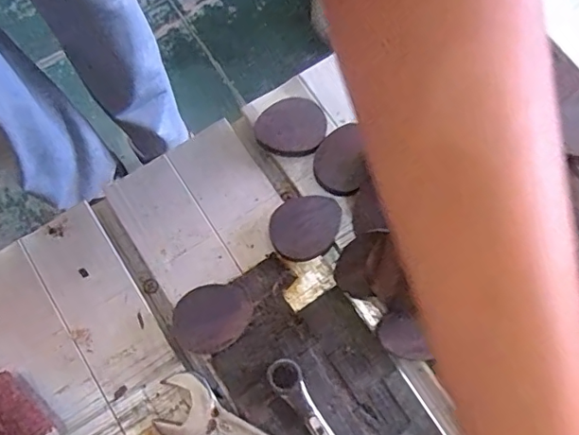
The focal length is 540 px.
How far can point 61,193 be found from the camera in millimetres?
945

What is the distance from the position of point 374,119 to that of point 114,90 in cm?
73.4

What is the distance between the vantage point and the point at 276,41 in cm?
121.1

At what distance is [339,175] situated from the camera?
0.32m

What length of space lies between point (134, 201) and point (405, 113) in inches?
7.49

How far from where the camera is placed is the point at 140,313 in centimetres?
30.8

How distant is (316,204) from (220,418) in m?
0.13

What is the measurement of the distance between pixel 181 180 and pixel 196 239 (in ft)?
0.13

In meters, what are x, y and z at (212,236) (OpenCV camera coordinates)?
(-0.046, 0.012, 0.321)

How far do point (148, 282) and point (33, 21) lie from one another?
3.363ft

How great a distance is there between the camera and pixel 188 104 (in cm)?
121.0

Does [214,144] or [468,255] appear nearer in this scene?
[468,255]

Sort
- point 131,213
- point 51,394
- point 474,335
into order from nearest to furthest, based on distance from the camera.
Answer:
point 474,335, point 51,394, point 131,213

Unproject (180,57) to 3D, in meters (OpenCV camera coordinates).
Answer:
(-0.249, -0.366, 1.223)

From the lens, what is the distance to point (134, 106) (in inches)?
34.95

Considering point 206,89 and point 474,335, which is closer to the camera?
point 474,335

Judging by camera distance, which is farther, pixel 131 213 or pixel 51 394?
pixel 131 213

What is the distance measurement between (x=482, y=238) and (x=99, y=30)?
69.1 cm

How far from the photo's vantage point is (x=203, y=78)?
47.72 inches

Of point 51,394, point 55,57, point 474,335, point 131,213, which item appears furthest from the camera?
point 55,57

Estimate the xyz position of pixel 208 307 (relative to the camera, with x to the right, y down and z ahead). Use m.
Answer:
(-0.045, 0.050, 0.297)

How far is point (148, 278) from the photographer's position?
1.078 ft

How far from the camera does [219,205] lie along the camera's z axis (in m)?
0.33
